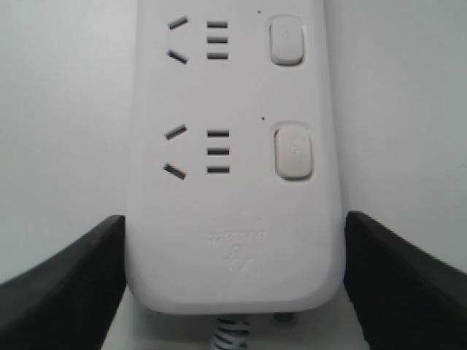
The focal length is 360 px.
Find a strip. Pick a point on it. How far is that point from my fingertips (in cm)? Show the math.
Where the fingertips would meet: pixel (237, 254), depth ≈ 12.0 cm
Strip: pixel (233, 218), depth ≈ 10.3 cm
Ahead = object depth - fingertip depth = 10.3 - 12.0 = -1.7 cm
Right of the fingertips ≈ -0.1 cm
Down from the fingertips ≈ -1.5 cm
Total distance = √(ahead² + right² + down²) = √((-1.7)² + (-0.1)² + (-1.5)²) = 2.3 cm
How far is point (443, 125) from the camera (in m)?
0.155
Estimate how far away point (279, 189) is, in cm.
10.6
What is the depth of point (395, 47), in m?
0.163
